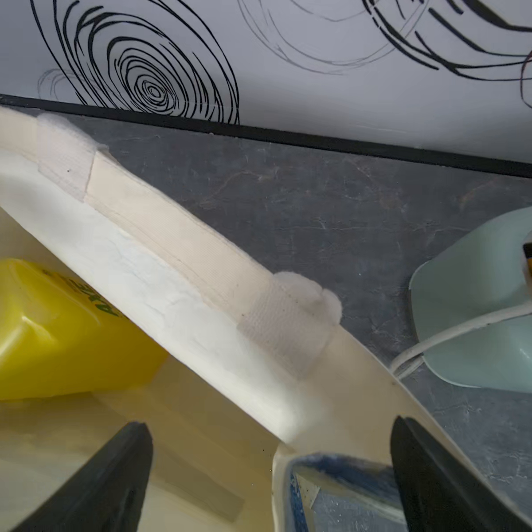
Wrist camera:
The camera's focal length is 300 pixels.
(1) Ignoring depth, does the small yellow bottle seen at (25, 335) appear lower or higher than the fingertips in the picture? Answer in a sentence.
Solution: The small yellow bottle seen at (25, 335) is higher in the picture.
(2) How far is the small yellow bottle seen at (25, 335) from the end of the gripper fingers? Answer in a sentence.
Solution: The straight-line distance between the gripper tips and the small yellow bottle seen at (25, 335) is 17.8 cm.
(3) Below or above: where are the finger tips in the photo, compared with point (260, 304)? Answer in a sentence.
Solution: In the photo, the finger tips are below point (260, 304).
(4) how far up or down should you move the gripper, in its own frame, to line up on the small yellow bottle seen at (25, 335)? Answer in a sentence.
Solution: In the gripper's own frame, the vertical correction needed to align with the small yellow bottle seen at (25, 335) is 3.2 cm down.
